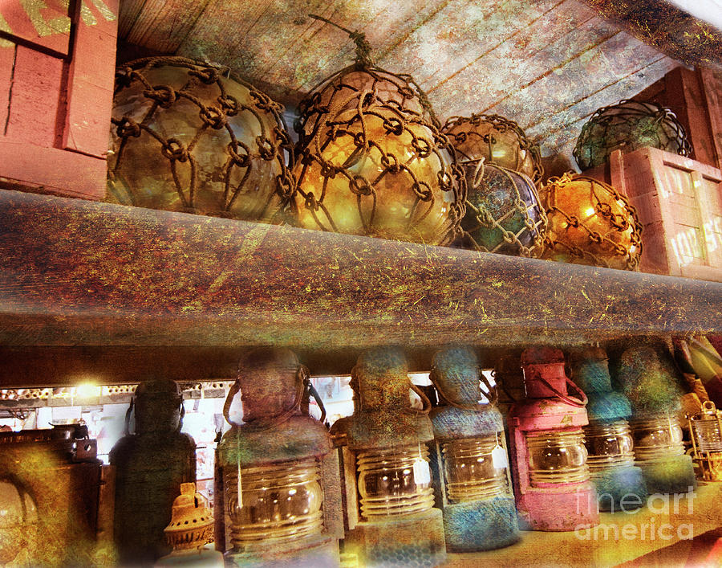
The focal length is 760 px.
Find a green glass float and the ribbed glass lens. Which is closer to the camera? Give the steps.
Green glass float: at (629, 132), depth ≈ 225.1 cm
Ribbed glass lens: at (274, 501), depth ≈ 123.6 cm
Depths: 123.6 < 225.1
Closer to the camera: ribbed glass lens
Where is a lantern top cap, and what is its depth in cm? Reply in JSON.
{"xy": [382, 362], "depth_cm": 143.9}
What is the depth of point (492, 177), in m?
1.734
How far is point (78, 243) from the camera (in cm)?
92.0
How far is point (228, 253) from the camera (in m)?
0.992
